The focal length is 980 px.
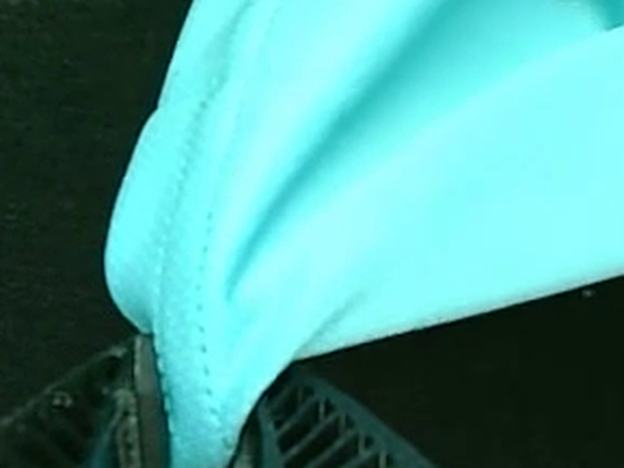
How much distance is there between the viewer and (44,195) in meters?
0.231

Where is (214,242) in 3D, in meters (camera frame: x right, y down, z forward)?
(-0.013, 0.001, 0.135)

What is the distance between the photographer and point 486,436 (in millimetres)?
264

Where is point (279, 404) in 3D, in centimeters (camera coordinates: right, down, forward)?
(-0.4, 2.2, 12.7)

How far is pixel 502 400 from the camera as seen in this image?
0.854ft

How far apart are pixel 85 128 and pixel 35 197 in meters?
0.021

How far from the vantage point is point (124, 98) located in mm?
224

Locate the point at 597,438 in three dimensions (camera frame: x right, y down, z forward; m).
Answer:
(0.075, 0.054, 0.265)

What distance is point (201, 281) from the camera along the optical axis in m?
0.134

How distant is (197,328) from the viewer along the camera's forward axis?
0.132 metres

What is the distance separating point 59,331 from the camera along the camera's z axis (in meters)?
0.243

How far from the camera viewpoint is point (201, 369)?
13.1 centimetres

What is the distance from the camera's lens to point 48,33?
0.718 ft

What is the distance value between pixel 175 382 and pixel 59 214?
0.366ft
